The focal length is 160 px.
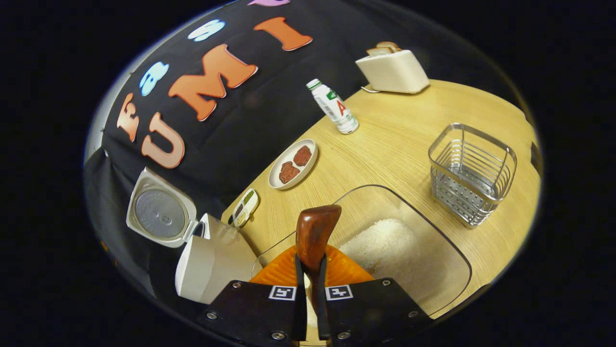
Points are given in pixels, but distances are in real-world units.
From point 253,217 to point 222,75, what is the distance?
0.682m

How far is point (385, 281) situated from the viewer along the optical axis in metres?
0.060

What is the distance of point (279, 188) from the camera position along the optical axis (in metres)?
0.448

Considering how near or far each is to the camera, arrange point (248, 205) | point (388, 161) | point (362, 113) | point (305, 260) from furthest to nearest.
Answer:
point (248, 205) > point (362, 113) > point (388, 161) > point (305, 260)

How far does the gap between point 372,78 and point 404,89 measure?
13.6 cm

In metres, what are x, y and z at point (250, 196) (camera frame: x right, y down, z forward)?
(-0.234, 0.090, 0.571)

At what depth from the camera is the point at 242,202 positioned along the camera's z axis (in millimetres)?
601

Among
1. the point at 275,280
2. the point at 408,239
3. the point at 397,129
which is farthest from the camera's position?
the point at 397,129

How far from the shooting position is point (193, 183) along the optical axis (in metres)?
0.730

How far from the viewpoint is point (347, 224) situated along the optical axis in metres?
0.250

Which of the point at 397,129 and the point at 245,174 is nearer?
the point at 397,129

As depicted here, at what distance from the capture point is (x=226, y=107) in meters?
0.542

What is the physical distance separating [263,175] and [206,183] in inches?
16.32

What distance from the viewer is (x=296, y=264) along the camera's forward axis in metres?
0.093

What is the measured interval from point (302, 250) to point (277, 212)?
0.336m

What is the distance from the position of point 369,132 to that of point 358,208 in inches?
9.00

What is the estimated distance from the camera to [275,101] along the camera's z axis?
1.957 feet

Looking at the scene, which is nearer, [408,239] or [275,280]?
[275,280]

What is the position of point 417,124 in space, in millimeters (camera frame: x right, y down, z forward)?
(235, -131, 259)

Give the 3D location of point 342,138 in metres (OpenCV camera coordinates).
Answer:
(0.095, -0.127, 0.425)

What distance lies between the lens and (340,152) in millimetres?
394

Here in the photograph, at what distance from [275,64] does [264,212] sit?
0.676 metres
